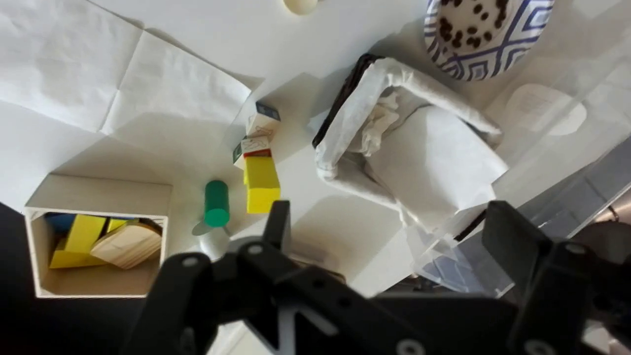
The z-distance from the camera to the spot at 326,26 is 38.7 centimetres.
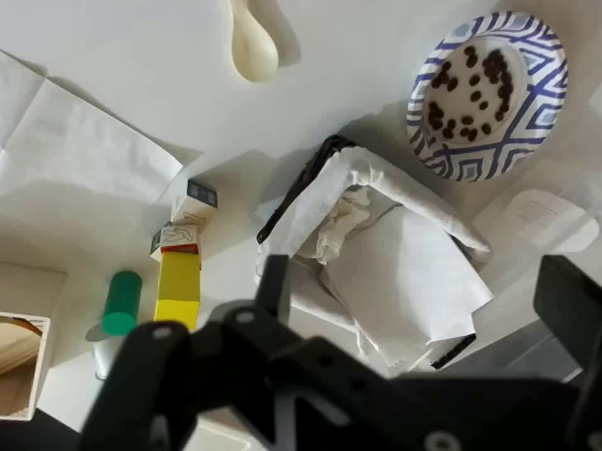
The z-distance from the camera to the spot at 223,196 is 43.4 centimetres.
